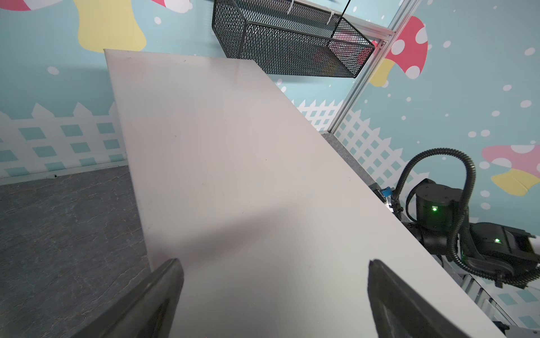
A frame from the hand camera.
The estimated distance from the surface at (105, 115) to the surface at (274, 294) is 54.7 cm.
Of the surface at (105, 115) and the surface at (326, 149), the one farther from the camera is the surface at (105, 115).
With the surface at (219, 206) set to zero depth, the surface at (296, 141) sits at 8.3 cm.
